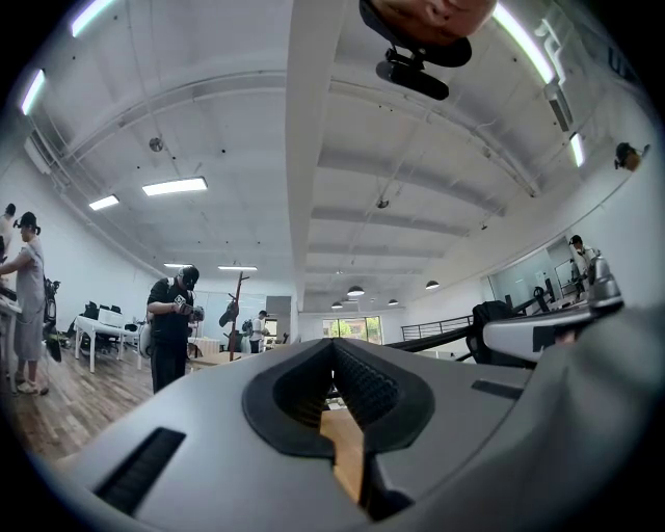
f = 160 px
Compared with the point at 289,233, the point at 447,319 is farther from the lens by 4 feet.
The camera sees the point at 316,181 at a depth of 9 feet.
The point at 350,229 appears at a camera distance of 13 feet.
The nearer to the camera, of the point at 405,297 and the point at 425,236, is the point at 425,236.
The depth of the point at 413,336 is 21 feet.
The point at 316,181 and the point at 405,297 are 21 feet apart.
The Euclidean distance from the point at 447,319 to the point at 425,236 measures 11 feet.
